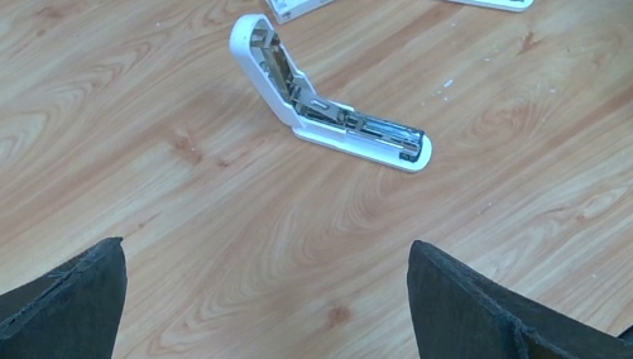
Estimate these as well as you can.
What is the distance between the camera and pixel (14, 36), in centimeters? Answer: 44.9
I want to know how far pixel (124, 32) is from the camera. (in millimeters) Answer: 451
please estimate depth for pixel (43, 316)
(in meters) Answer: 0.089
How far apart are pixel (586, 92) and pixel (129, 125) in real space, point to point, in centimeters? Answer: 35.6
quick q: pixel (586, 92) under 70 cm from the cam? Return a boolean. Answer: True
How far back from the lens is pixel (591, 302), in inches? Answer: 15.2
